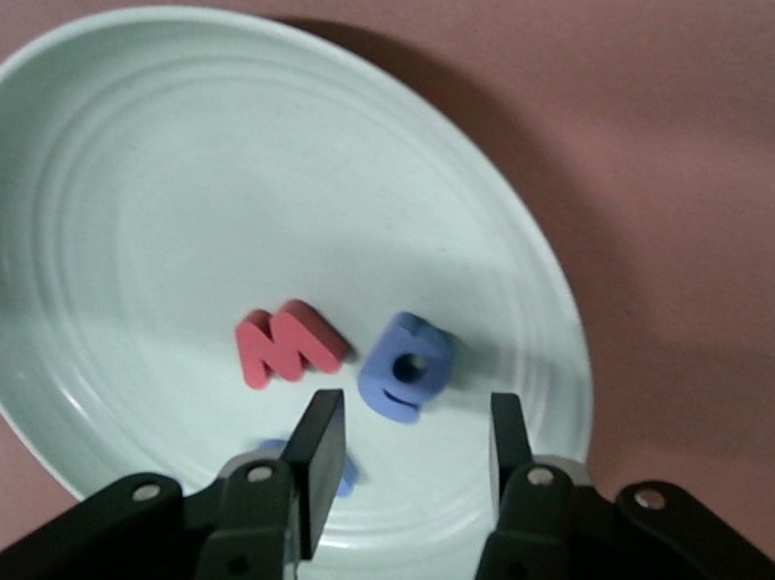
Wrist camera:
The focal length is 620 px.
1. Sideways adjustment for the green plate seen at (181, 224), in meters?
0.074 to the left
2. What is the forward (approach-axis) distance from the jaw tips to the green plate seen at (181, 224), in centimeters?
3.0
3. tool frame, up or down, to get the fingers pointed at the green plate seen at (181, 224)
up
